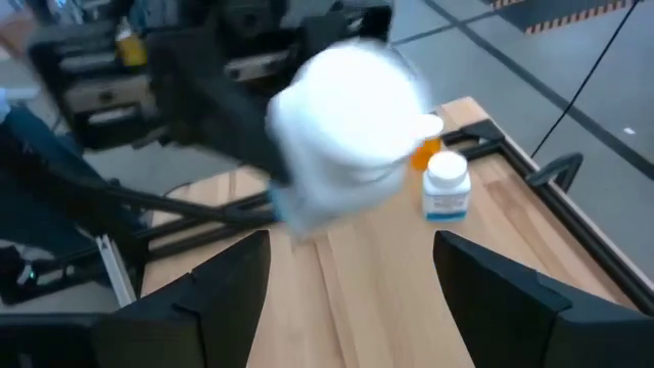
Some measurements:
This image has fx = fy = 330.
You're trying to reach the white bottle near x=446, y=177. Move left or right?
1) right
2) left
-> 1)
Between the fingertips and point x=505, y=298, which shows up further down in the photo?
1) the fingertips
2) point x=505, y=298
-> 2)
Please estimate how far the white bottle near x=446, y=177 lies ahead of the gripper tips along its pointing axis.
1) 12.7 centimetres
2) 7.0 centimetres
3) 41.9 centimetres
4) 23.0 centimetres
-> 4)
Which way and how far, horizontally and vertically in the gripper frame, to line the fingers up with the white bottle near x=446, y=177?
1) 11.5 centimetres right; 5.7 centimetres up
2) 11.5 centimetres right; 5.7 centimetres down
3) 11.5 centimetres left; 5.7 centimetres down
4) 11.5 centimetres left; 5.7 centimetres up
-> 2)
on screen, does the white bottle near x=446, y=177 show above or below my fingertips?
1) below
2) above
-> 2)
